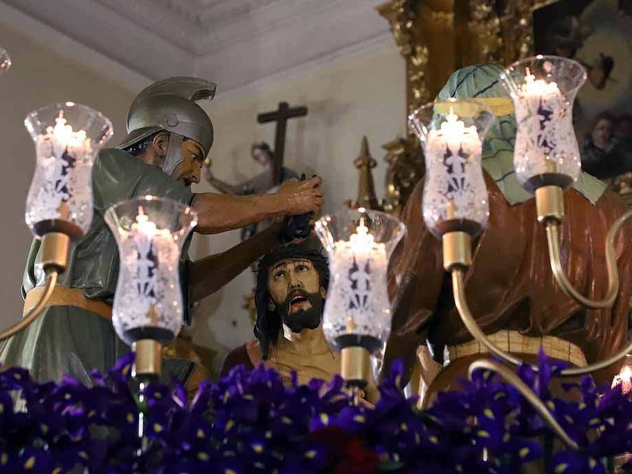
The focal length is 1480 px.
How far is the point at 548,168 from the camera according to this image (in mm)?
2911

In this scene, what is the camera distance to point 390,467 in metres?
2.58

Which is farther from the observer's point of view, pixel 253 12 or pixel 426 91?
pixel 253 12

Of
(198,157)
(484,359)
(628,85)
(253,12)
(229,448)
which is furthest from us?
(253,12)

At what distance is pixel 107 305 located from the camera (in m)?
3.78

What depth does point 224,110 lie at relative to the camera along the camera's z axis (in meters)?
8.63

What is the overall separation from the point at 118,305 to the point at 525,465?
808mm

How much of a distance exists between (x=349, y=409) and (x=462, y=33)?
4994 millimetres

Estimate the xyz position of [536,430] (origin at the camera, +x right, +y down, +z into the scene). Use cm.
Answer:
(39, 34, 262)

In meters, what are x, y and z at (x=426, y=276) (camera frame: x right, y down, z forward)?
(0.26, 0.09, 3.46)

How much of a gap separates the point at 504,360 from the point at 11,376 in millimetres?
948

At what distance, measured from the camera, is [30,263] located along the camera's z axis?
3935 mm

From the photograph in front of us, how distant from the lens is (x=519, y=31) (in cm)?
712

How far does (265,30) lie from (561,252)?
5.31m

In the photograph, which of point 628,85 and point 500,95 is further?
point 628,85

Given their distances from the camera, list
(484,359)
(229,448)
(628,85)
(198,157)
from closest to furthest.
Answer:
(229,448)
(484,359)
(198,157)
(628,85)

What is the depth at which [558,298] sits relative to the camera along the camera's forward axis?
344cm

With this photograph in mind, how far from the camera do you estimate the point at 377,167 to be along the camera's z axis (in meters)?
7.72

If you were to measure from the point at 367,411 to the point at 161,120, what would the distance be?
68.1 inches

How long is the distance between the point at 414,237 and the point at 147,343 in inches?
36.7

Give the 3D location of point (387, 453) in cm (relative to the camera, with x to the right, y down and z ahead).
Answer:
(13, 38, 260)

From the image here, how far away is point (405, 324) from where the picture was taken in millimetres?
3450

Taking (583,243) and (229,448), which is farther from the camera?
(583,243)
